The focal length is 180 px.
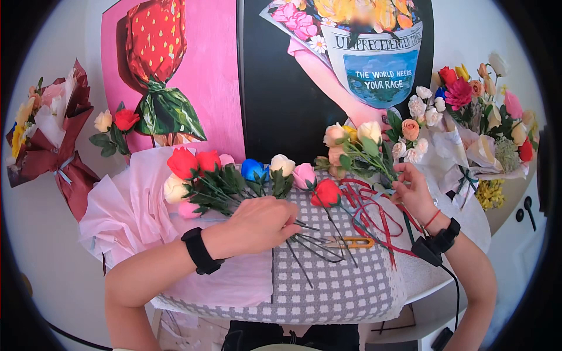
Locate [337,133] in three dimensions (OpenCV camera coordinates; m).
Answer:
(0.113, -0.072, 0.321)

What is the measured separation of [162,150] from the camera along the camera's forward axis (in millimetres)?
407

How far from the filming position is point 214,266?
186mm

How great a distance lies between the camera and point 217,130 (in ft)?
1.354

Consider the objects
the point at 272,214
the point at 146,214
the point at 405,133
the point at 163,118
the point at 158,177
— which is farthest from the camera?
the point at 163,118

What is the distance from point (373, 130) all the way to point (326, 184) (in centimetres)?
14.7

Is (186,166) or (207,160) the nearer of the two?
(186,166)

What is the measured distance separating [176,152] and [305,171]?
25.0 centimetres

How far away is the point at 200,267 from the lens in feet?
0.567

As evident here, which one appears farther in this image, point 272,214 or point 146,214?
point 146,214

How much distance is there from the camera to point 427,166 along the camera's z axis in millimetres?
466

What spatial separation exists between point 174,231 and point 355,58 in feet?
1.589

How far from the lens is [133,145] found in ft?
1.386

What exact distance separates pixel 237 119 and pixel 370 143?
0.291 m

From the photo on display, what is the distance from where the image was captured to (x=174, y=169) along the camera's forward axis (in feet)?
0.914

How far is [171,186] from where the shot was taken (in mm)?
287

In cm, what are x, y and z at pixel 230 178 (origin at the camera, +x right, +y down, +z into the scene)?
(-8.1, 1.2, 30.5)

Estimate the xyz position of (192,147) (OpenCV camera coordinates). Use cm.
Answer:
(-22.5, -6.4, 43.9)

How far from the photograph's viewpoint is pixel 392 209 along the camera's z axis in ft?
1.133

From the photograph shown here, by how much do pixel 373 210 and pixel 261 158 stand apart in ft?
0.973

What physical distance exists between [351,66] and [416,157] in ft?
0.795

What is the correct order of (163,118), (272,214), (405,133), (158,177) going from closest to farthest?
(272,214)
(405,133)
(158,177)
(163,118)
